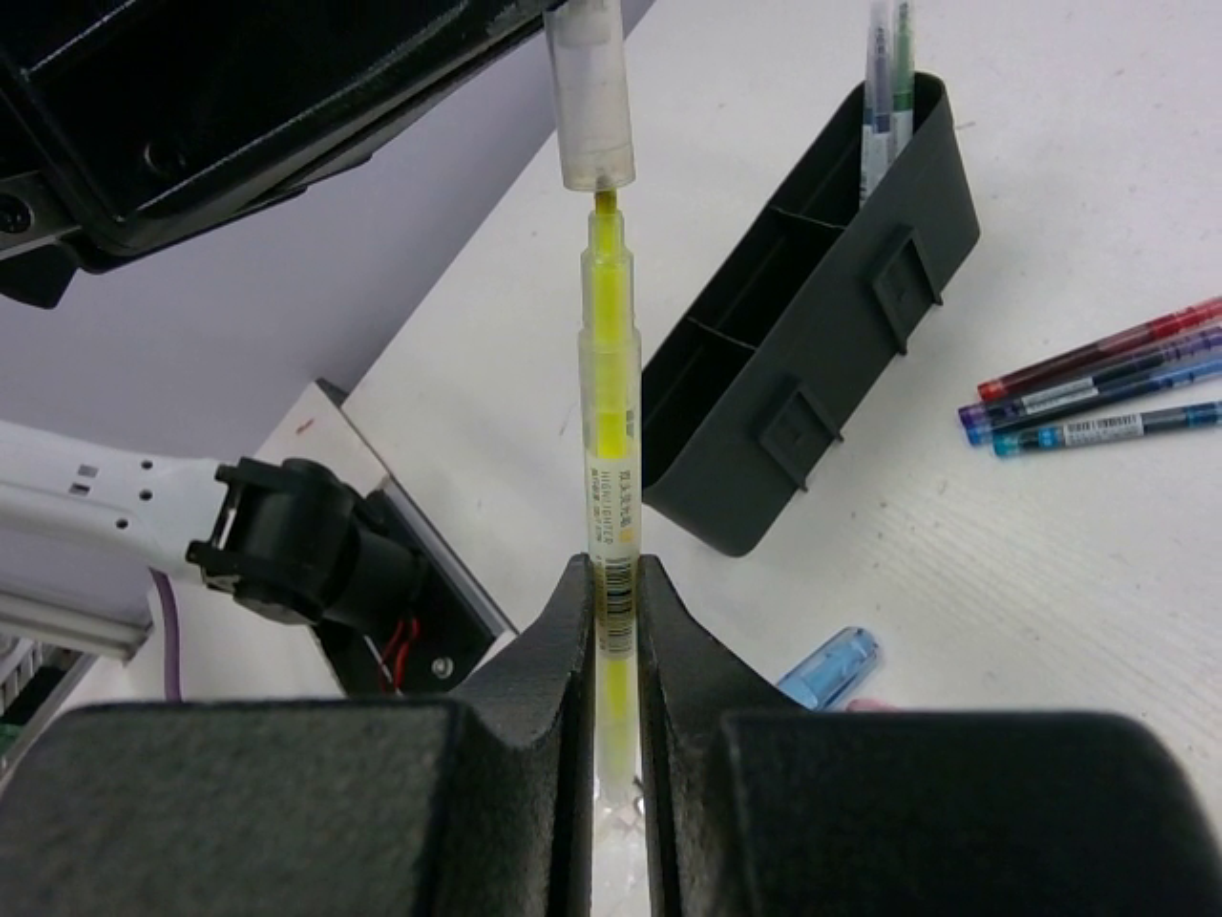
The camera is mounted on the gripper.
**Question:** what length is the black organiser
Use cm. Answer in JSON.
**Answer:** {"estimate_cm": 22.6}

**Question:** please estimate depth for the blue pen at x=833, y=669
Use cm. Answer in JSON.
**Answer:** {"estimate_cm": 34.4}

